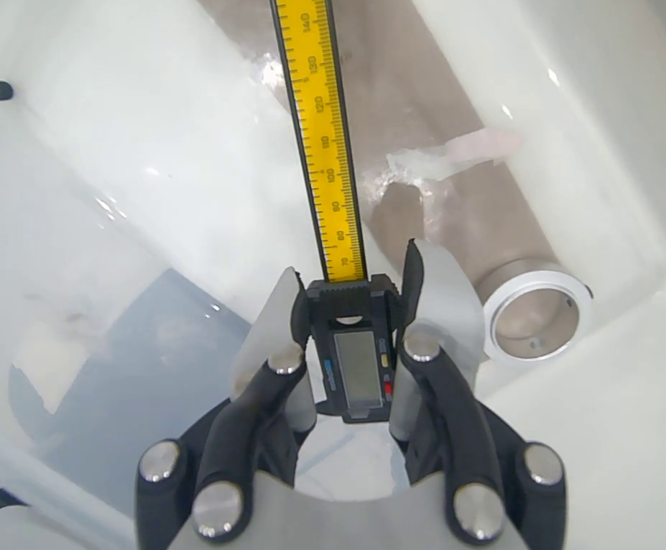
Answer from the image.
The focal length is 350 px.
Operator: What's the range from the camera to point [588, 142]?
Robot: about 12.3 cm
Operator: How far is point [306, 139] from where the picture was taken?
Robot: about 9.8 cm
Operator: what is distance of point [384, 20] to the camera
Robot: about 11.5 cm
